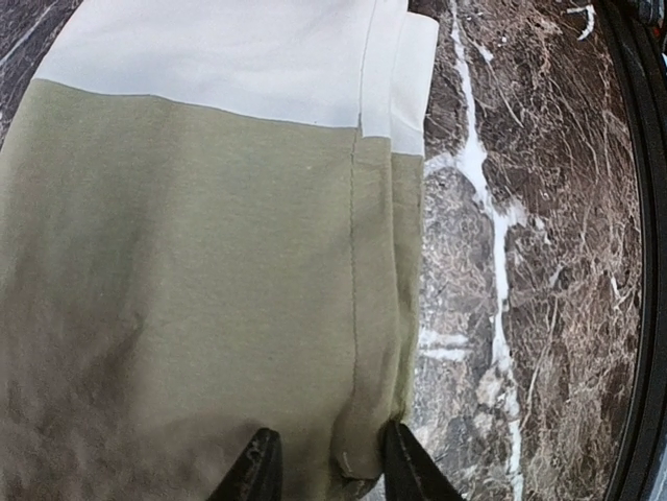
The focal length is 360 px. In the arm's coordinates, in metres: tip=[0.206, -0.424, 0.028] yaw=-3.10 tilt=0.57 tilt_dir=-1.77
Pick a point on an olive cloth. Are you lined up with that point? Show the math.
Olive cloth: pixel (219, 240)
Where the gripper would land: (328, 431)
Offset right in the picture ≈ -0.032 m
Offset up in the picture ≈ 0.059 m
Picture right, in the arm's axes = (cos(yaw), sin(yaw)) = (cos(-3.10), sin(-3.10)) = (-0.999, -0.042)
Picture up, in the arm's axes = (-sin(yaw), cos(yaw)) = (0.042, -0.999)
Move = offset right × picture right + offset up × picture up = -0.032 × (-0.999, -0.042) + 0.059 × (0.042, -0.999) = (0.034, -0.058) m
Goal = tip + move = (0.206, -0.424) + (0.034, -0.058) = (0.240, -0.482) m
Distance to move = √(0.034² + (-0.058)²) = 0.067 m
Lined up (within 0.02 m)? 0.067 ≥ 0.02, so no
